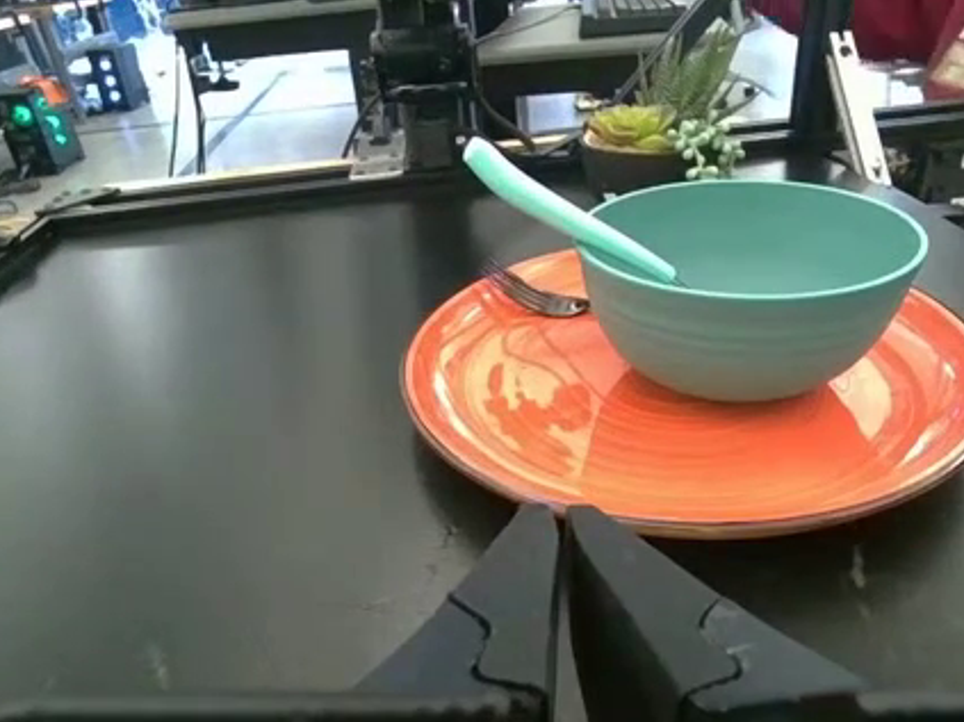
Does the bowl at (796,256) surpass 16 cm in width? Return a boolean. False
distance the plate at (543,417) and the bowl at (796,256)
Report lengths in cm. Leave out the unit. 14.6
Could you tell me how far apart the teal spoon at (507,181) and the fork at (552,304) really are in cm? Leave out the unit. 12.1
